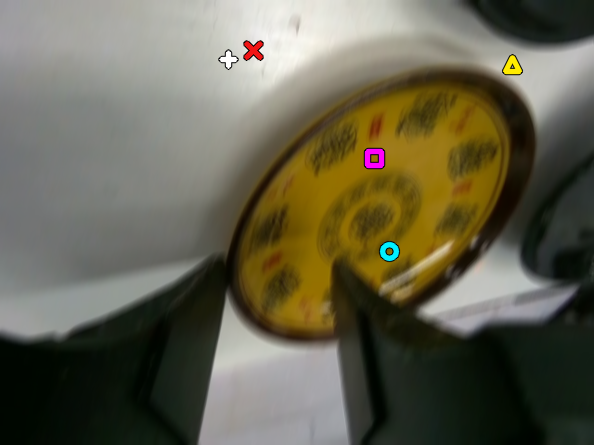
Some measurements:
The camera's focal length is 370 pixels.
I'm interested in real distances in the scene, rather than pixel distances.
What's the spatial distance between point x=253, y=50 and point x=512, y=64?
4 inches

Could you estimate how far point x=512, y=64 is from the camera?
6 inches

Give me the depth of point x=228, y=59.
4 inches

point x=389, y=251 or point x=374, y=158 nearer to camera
point x=374, y=158

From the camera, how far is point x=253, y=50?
4 inches

